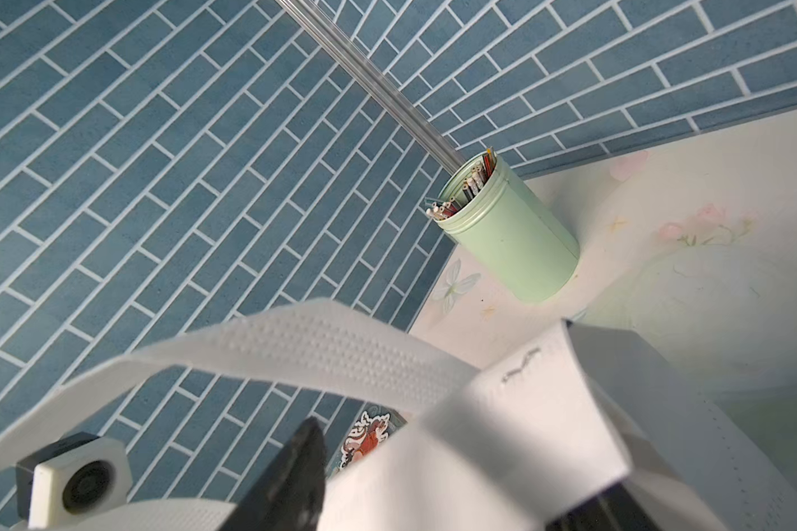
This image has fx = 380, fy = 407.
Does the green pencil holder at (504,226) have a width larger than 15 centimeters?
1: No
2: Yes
1
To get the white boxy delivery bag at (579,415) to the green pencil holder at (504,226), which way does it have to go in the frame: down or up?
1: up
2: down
1
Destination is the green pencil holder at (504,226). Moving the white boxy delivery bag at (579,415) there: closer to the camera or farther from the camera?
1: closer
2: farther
2
